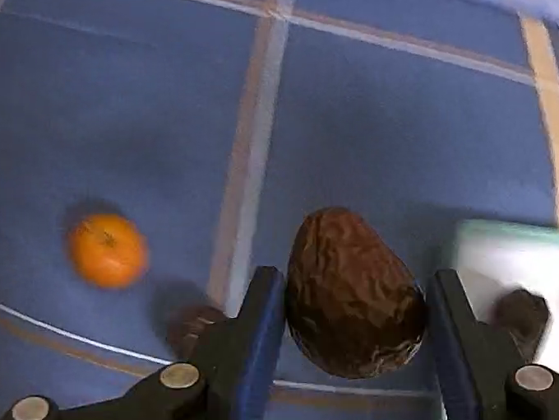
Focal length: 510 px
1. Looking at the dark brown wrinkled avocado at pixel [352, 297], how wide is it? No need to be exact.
42 millimeters
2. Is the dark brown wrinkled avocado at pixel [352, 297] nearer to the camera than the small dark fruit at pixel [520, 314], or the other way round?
the dark brown wrinkled avocado
